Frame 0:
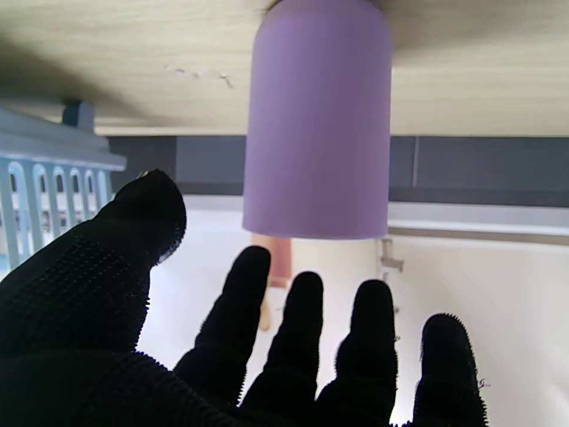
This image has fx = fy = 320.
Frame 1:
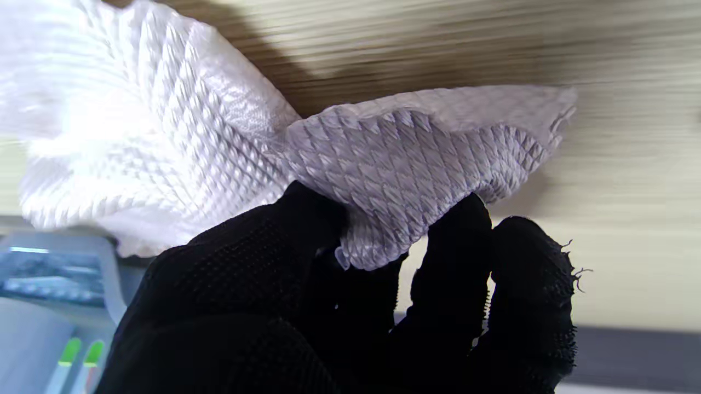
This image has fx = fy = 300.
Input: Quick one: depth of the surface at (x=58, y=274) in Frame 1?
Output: 239 millimeters, roughly.
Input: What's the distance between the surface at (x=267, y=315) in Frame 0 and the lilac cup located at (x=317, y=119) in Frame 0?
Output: ~443 millimeters
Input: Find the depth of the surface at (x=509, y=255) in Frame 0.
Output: Estimated at 447 millimeters.
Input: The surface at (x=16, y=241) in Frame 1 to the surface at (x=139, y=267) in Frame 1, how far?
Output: Just about 105 millimeters.
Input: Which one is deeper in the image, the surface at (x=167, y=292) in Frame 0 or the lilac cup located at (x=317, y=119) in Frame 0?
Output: The surface at (x=167, y=292) in Frame 0 is deeper.
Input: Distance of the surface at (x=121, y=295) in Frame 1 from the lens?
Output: Maybe 212 millimeters.
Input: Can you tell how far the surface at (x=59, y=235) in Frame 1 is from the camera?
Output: Approximately 236 millimeters.
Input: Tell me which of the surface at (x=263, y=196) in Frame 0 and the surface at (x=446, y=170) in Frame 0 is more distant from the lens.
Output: The surface at (x=446, y=170) in Frame 0, I'd say.
